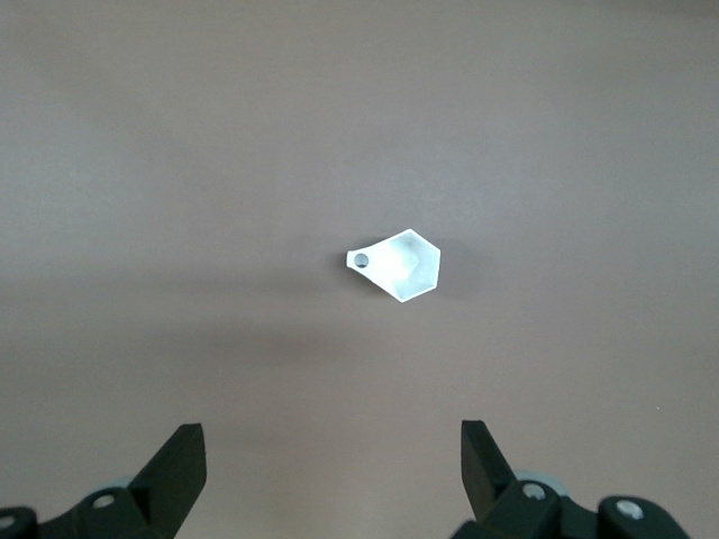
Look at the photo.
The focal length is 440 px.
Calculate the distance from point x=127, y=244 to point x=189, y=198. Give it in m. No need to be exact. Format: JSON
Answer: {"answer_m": 0.11}
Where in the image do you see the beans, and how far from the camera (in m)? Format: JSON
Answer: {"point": null, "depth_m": null}
